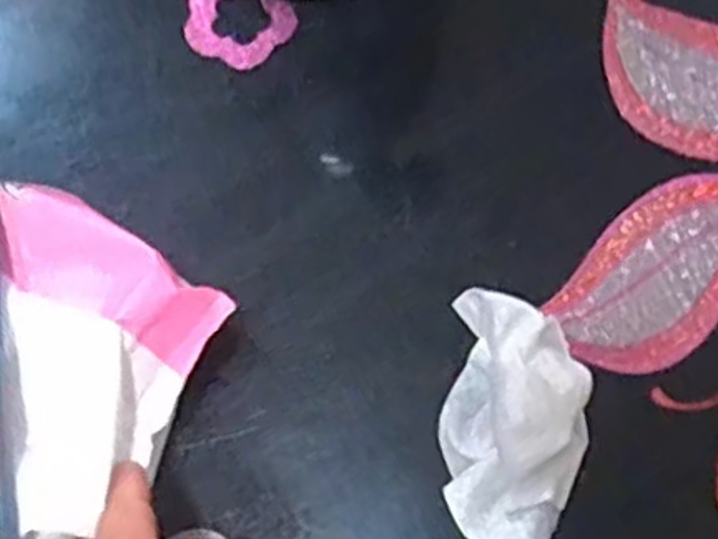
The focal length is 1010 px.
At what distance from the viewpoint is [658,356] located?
15.42 inches

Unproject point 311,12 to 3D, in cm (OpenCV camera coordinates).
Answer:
(-2.0, -11.2, 44.8)

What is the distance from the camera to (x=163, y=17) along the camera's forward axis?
449 millimetres

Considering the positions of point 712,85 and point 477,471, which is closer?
point 477,471

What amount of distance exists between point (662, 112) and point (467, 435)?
16.6 centimetres

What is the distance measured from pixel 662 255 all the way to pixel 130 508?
0.23m

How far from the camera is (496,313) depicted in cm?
37.0

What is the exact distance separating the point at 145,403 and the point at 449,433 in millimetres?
110

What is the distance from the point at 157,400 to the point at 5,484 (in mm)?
58

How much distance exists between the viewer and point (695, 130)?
42.6 centimetres

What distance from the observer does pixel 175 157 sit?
0.43 metres

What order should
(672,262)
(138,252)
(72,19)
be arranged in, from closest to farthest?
1. (138,252)
2. (672,262)
3. (72,19)

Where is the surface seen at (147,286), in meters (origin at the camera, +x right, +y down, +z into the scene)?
(-0.071, 0.006, 0.351)

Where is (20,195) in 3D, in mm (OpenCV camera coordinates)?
(-118, -26, 367)

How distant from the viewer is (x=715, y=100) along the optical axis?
43.0 centimetres

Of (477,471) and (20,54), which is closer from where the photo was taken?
(477,471)

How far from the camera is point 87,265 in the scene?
14.21 inches

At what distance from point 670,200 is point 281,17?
18.4cm

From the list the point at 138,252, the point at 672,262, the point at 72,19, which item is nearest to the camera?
the point at 138,252

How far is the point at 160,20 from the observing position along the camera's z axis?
0.45 m

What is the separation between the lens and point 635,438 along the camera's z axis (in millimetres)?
536

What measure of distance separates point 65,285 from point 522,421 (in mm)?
166

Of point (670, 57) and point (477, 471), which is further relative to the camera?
point (670, 57)
